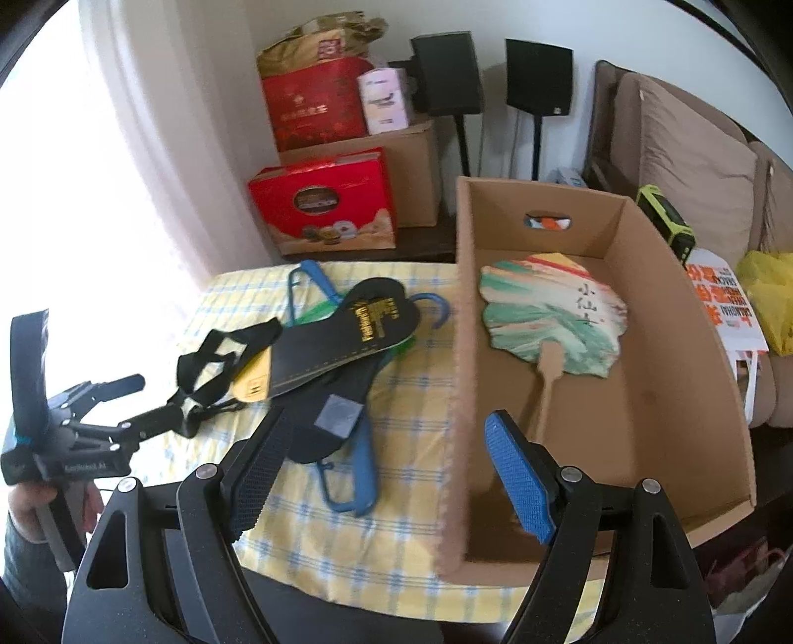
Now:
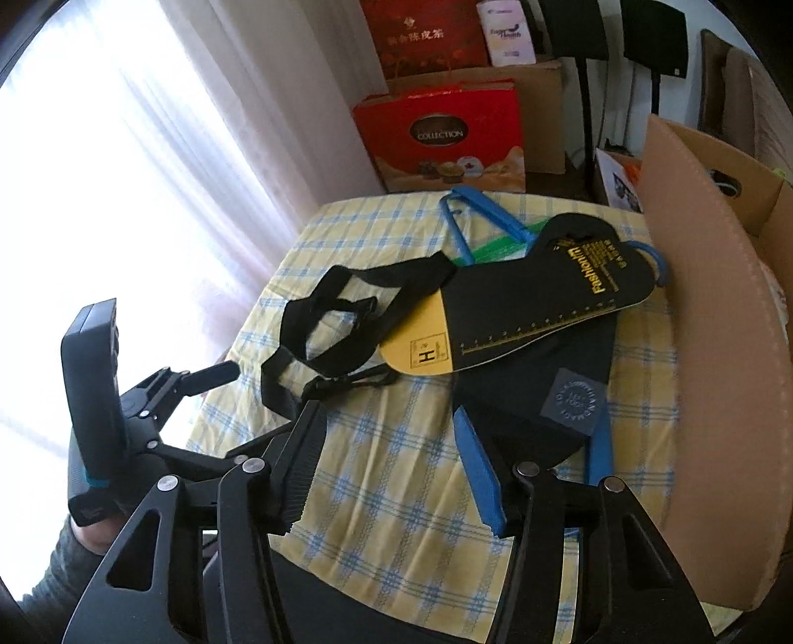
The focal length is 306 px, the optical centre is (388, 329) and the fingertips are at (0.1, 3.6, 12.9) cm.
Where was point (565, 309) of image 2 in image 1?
[340, 354]
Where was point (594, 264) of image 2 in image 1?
[372, 318]
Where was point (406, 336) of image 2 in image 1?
[246, 377]
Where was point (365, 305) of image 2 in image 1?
[229, 357]
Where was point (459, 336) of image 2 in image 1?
[274, 376]
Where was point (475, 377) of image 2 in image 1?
[279, 402]
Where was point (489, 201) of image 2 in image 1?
[321, 273]
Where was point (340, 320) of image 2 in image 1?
[216, 368]
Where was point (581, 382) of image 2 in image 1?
[343, 403]
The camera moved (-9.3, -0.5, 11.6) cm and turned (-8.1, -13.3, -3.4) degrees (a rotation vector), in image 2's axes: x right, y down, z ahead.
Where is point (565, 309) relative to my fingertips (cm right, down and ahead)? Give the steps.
Match in image 1: (340, 354)
Lens distortion: too large to triangulate
Depth ≈ 17.6 cm
Right of the camera ≈ 11.5 cm
Down from the camera ≈ -1.3 cm
From the fingertips = (right, down, depth) − fingertips = (11.5, -1.3, 17.6) − (0.1, 3.6, 12.9) = (11.4, -4.9, 4.7) cm
Would closing now pinch that exact spot? no
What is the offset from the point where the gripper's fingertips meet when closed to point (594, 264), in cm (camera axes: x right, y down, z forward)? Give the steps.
Match in image 1: (372, 318)
Lens distortion: too large to triangulate
Depth ≈ 18.3 cm
Right of the camera ≈ 15.0 cm
Down from the camera ≈ -4.7 cm
From the fingertips = (right, down, depth) − fingertips = (15.0, -4.7, 18.3) − (0.1, 3.6, 12.9) = (14.9, -8.3, 5.4) cm
Would closing now pinch that exact spot? no
